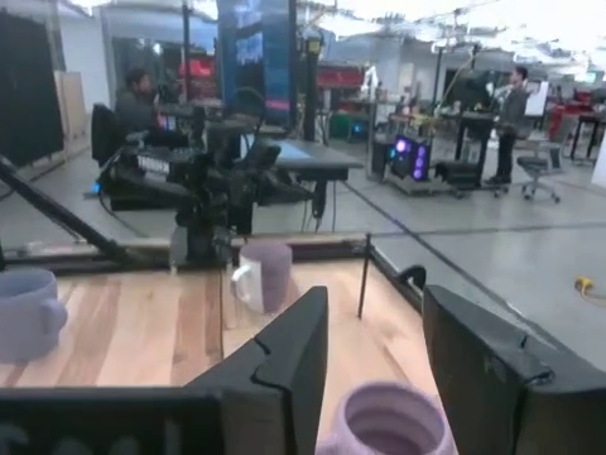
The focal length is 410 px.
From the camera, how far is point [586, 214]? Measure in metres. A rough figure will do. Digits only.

4.1

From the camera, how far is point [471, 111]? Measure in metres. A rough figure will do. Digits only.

4.4

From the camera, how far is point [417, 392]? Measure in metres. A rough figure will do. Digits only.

0.3

